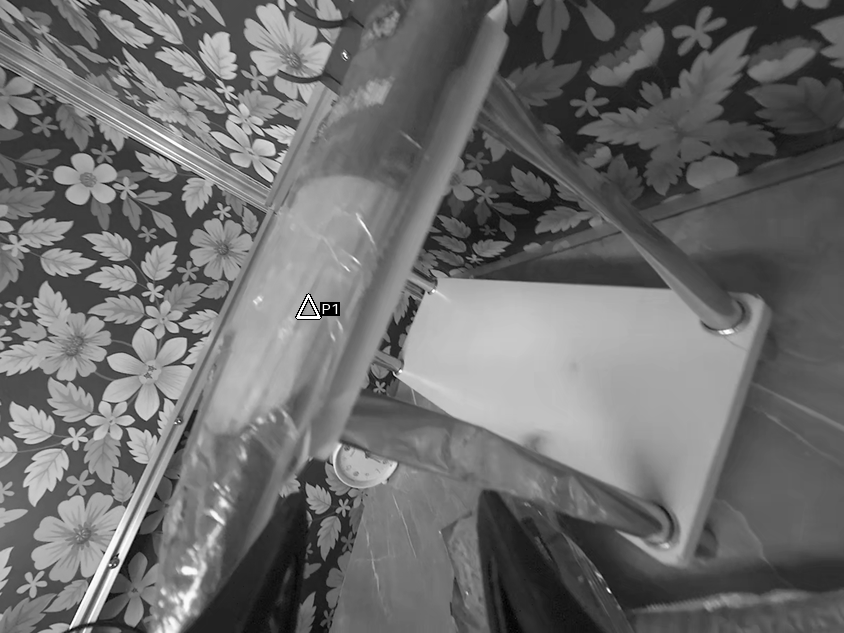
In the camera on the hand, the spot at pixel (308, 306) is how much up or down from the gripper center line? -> You need 28 mm up.
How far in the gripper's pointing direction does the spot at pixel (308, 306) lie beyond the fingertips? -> Approx. 56 mm.
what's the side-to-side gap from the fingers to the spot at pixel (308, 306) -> Roughly 28 mm left.
